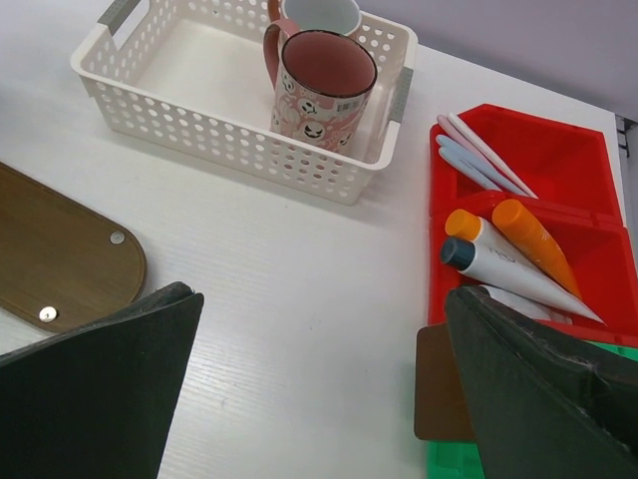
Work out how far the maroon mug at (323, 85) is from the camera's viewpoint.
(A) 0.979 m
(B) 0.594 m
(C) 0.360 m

(C) 0.360 m

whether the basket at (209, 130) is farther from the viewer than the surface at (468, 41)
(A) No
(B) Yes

(A) No

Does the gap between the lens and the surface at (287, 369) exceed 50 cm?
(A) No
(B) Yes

(A) No

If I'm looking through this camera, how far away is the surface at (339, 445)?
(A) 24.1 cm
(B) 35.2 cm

(B) 35.2 cm

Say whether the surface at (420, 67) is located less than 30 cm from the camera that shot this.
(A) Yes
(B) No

(B) No

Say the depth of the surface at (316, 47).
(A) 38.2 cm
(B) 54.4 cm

(A) 38.2 cm

